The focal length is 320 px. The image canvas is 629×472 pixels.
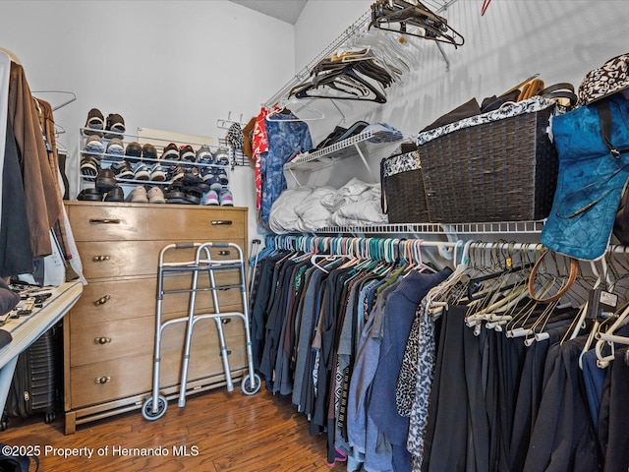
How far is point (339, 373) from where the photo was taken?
53.9 inches

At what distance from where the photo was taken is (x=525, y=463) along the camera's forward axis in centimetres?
78

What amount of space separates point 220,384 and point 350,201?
1.49m

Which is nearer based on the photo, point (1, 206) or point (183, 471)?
point (1, 206)

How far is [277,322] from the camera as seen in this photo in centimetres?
185

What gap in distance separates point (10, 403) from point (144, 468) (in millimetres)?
894

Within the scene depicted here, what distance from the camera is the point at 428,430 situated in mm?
1010

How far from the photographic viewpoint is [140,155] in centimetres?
211

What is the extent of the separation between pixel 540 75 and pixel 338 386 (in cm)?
145

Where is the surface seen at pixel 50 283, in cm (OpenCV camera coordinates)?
(-120, 22, 147)

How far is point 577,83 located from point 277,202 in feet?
5.46

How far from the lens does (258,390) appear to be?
214 cm

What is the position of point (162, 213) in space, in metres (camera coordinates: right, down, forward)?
(-0.91, -0.13, 1.94)

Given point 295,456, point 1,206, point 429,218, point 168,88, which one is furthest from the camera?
point 168,88

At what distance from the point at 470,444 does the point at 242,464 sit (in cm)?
105

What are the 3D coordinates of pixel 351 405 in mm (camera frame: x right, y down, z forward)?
(142, 654, 1254)

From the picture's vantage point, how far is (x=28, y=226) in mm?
1021

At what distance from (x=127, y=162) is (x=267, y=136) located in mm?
965

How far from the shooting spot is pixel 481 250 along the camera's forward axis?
1.38 m

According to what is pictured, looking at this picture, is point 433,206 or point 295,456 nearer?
point 433,206

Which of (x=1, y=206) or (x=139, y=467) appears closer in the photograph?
(x=1, y=206)

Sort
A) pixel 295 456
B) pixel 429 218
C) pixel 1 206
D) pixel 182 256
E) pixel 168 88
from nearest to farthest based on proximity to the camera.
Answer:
pixel 1 206
pixel 429 218
pixel 295 456
pixel 182 256
pixel 168 88

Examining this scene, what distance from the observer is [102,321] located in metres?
1.79
